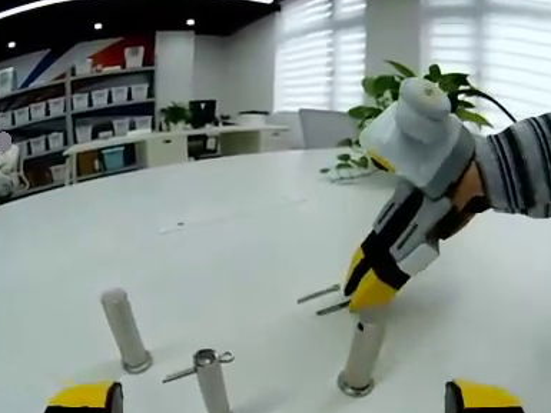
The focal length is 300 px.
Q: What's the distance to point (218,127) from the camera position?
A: 130.0 inches
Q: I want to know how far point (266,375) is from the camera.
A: 7.5 inches
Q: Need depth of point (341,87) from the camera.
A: 127.5 inches
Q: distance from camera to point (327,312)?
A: 10.3 inches
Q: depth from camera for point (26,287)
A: 10.8 inches
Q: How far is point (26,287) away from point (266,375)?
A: 12.6 inches
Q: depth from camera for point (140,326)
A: 9.2 inches
